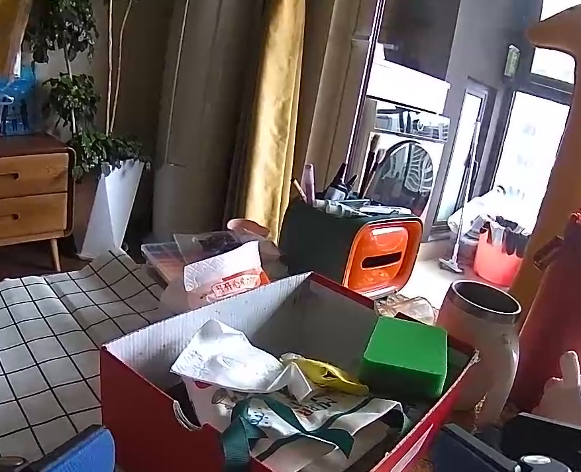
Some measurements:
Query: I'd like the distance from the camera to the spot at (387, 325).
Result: The camera is 441 mm from the spot at (387, 325).
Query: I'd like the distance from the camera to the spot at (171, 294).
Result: The camera is 551 mm from the spot at (171, 294).
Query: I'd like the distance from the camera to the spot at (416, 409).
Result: The camera is 355 mm from the spot at (416, 409).
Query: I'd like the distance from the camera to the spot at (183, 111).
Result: The camera is 1802 mm from the spot at (183, 111).
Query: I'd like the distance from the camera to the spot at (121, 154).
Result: The camera is 1699 mm from the spot at (121, 154).
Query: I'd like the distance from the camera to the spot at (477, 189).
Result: The camera is 2938 mm from the spot at (477, 189).
